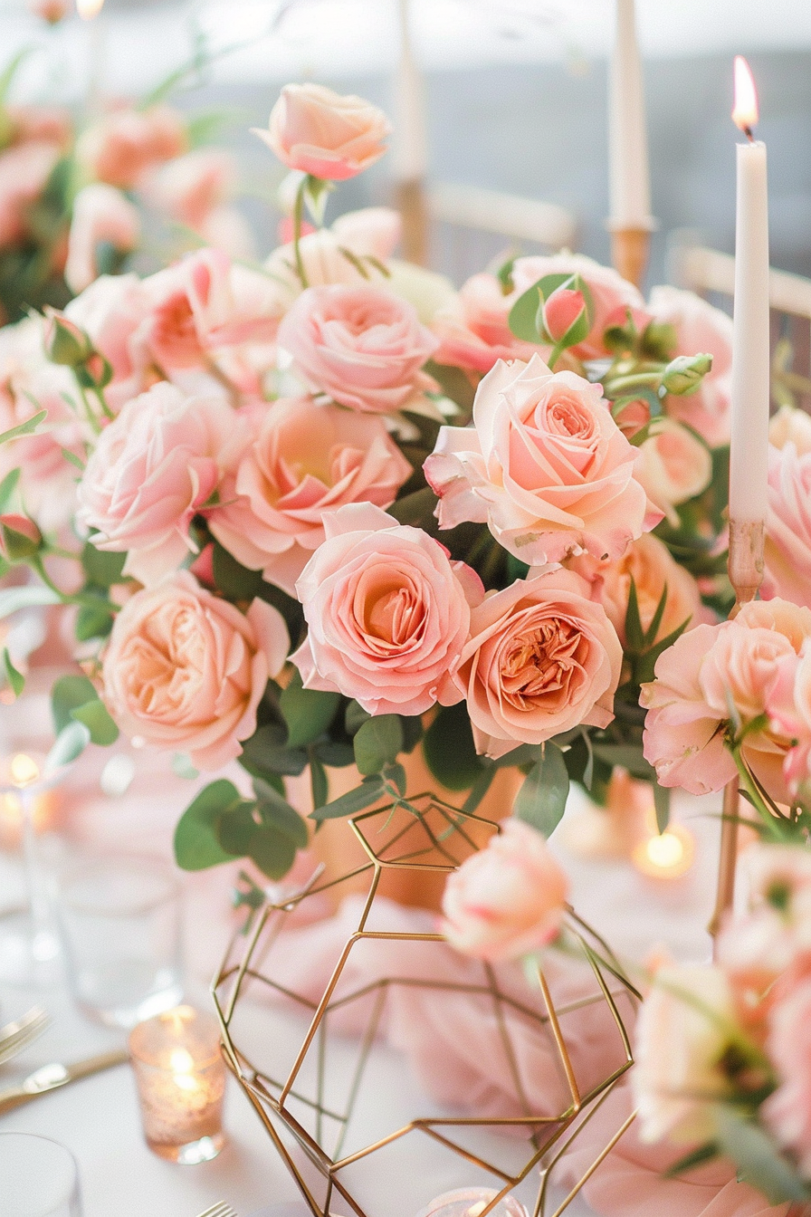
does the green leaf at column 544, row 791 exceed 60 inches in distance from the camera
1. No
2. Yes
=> 1
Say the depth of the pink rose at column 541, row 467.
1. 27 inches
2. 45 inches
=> 1
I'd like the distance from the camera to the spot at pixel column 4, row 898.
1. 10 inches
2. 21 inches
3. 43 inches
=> 3
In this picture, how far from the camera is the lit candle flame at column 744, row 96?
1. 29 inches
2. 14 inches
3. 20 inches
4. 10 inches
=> 1
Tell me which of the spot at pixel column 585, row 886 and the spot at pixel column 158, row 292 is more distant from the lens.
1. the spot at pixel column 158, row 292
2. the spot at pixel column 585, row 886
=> 2
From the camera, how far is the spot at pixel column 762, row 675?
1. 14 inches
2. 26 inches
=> 2
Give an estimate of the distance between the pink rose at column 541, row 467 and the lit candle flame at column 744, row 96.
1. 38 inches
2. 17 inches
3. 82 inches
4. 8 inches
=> 4
